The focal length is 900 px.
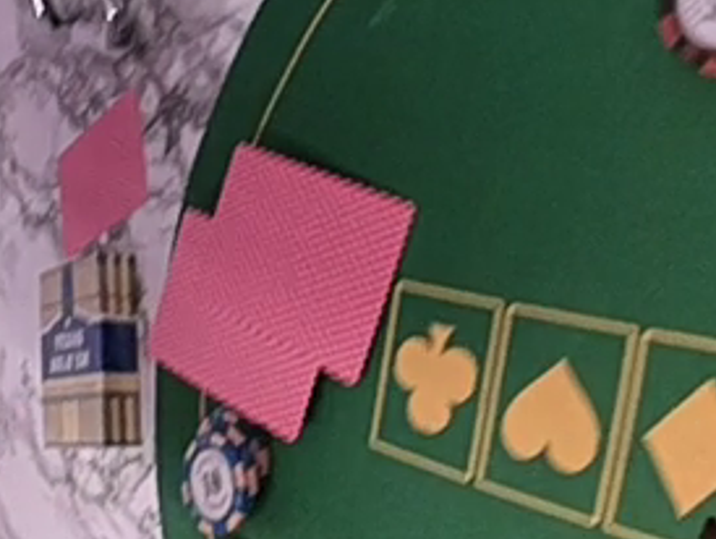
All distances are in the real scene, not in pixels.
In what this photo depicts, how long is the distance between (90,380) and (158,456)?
48 millimetres

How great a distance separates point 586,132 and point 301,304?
0.121 meters

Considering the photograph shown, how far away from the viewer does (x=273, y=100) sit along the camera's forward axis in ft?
1.144

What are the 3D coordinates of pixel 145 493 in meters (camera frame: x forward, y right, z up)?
(0.399, -0.096, -0.104)

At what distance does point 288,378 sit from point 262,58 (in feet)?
0.424

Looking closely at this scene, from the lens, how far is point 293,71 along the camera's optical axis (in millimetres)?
342

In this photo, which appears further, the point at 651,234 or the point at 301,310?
the point at 301,310

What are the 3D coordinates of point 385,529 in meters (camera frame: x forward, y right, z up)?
(0.293, 0.009, -0.087)

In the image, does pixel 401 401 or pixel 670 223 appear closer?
pixel 670 223

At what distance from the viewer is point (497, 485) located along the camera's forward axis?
26.4cm

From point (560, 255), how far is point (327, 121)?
112mm

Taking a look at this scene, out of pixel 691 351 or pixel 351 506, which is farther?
pixel 351 506

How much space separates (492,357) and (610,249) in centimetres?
5.0

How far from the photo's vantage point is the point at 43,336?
1.441 feet

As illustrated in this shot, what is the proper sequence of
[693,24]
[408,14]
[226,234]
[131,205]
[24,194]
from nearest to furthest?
[693,24] < [408,14] < [226,234] < [131,205] < [24,194]

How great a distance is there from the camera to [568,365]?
0.249 meters

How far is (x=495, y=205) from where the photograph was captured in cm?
27.1

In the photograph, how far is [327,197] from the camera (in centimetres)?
31.5

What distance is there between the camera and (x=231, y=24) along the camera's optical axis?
378mm

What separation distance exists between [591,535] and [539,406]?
40 millimetres

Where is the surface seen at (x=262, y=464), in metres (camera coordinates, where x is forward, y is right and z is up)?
(0.333, -0.035, -0.073)

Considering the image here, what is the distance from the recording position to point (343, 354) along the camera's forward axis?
307 mm

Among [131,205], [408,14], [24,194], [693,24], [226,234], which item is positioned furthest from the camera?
[24,194]
